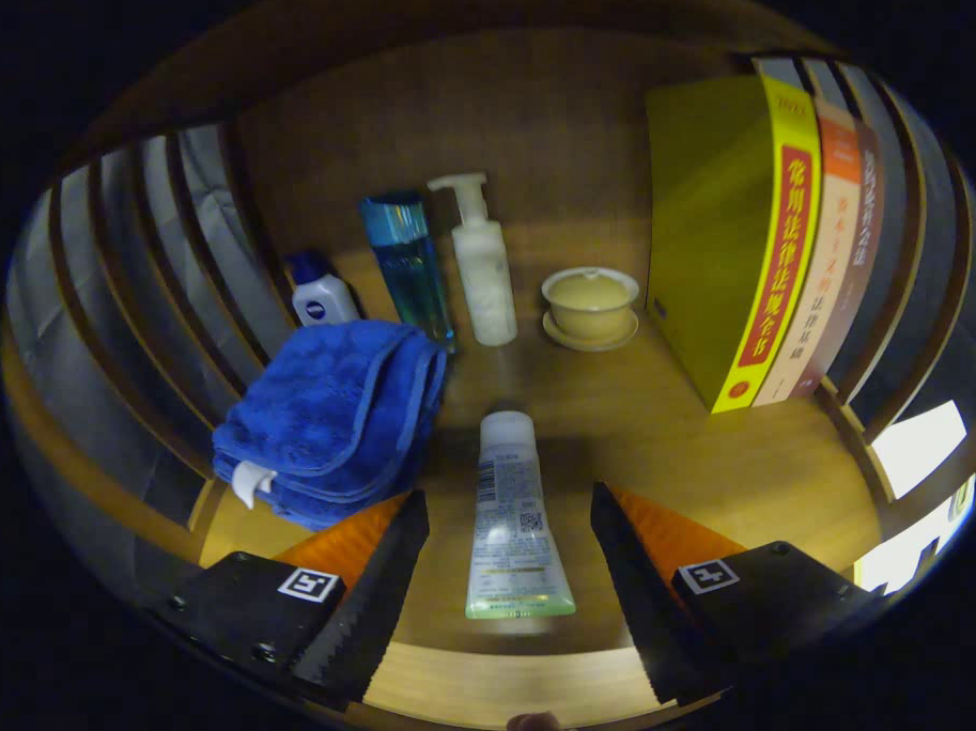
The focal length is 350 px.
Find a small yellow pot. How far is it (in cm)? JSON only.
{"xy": [590, 294], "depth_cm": 27.9}
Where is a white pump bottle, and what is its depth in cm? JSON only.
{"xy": [481, 251], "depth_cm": 27.9}
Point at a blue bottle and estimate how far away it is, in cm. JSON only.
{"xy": [391, 211], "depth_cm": 23.3}
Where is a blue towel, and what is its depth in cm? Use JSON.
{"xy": [329, 422], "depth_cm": 19.3}
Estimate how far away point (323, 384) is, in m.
0.205
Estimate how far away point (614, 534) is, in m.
0.108
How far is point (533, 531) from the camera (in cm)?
16.3
